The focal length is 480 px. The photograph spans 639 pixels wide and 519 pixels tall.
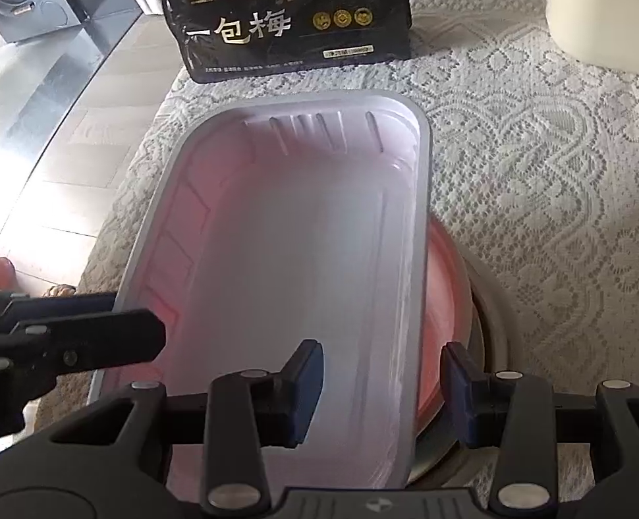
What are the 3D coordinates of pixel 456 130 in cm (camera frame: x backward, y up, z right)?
(-39.1, 10.9, 11.4)

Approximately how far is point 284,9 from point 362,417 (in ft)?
1.264

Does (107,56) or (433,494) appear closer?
(433,494)

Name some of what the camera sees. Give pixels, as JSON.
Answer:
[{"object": "white lace-covered bench", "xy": [604, 212]}]

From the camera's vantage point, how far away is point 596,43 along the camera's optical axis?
357 millimetres

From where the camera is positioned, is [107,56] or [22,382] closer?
[22,382]

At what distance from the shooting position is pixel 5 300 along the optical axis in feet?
0.506

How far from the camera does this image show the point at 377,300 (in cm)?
17.2

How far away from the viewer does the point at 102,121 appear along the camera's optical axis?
123.5cm

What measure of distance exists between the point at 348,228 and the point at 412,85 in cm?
29.0

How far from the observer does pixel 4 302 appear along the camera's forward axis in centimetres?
15.4

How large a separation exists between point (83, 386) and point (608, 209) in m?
0.443

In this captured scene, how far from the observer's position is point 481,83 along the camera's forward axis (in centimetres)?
40.9

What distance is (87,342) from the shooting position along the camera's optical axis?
143 mm

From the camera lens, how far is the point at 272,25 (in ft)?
1.397

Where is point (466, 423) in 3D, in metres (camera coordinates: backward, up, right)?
(-0.093, -0.034, 0.029)

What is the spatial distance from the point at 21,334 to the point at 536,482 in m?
0.137

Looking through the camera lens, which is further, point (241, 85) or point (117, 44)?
point (117, 44)
